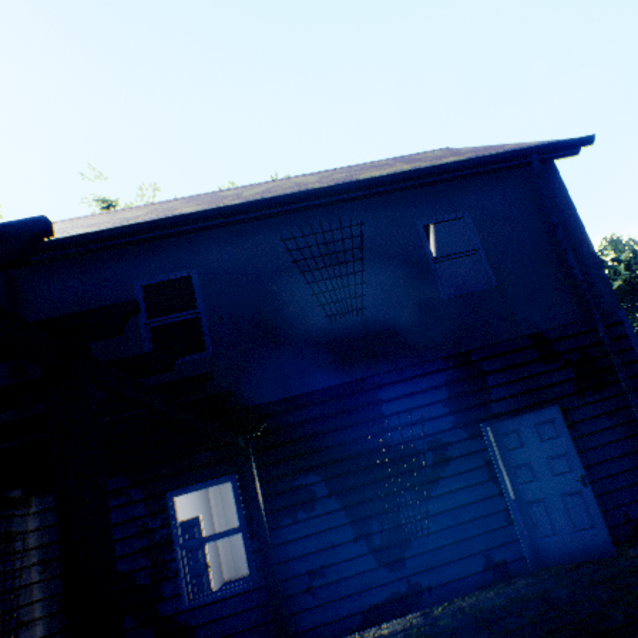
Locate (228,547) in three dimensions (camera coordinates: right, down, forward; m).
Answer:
(-3.07, 7.85, 15.62)

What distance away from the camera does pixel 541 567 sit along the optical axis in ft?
20.6

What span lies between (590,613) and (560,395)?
3.54 m

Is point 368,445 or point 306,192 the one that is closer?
point 368,445

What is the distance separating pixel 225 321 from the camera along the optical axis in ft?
25.6

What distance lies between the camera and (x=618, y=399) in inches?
279

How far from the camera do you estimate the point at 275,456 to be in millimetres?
6998

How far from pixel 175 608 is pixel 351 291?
5397 millimetres

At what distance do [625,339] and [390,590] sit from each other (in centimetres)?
573

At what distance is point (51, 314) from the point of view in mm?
7938

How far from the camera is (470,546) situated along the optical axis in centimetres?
642

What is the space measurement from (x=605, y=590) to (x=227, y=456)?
5.32 meters

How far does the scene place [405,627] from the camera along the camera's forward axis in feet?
18.7

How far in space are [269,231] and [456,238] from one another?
7.71m

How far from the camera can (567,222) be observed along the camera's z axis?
326 inches

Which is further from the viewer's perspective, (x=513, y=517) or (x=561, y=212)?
(x=561, y=212)

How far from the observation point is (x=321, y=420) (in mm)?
7162

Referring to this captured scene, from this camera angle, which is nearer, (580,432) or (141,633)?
(141,633)

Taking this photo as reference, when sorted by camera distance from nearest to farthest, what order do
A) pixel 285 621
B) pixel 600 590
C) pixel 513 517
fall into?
pixel 600 590
pixel 285 621
pixel 513 517

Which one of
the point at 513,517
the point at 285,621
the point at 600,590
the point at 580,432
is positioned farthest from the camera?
the point at 580,432

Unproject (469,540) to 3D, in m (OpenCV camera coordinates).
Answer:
(2.25, 3.32, 6.45)

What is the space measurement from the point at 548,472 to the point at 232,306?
5.68 meters

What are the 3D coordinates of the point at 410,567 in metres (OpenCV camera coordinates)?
(1.34, 3.64, 6.36)
